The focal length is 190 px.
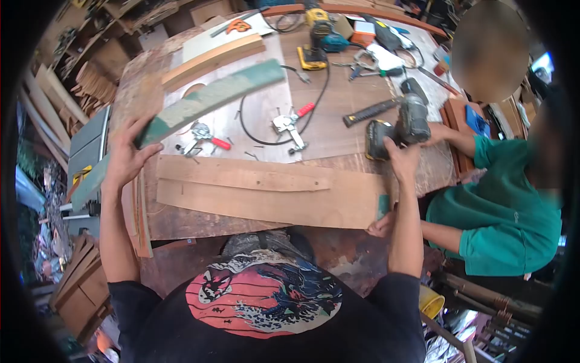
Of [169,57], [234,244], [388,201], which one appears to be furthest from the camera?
[169,57]

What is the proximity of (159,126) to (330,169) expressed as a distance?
0.41 metres

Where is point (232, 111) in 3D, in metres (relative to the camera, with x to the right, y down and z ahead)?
(-0.180, -0.208, 0.543)

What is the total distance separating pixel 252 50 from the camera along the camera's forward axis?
1.793ft

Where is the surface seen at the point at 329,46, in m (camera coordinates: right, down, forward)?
(0.140, -0.461, 0.523)

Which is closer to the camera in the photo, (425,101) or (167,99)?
(425,101)

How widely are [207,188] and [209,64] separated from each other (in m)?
0.44

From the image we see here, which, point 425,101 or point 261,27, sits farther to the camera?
point 261,27

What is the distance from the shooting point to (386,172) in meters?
0.53

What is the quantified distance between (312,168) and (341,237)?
99.2 centimetres

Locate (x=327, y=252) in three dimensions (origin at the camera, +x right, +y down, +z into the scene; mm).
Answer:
(276, 551, 1295)

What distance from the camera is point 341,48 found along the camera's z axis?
0.54 meters

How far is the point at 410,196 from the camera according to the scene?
0.34 m

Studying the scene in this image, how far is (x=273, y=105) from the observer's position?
1.771ft

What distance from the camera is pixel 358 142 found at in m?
0.54

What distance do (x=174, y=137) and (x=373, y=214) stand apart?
27.69 inches

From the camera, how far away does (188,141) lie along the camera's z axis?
0.53 m

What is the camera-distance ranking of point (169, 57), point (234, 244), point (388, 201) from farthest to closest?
point (169, 57) > point (234, 244) > point (388, 201)

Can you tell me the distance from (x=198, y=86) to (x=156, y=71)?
1.124ft

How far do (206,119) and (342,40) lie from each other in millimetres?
558

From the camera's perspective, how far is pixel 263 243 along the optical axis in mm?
518

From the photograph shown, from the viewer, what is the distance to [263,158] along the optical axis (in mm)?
531
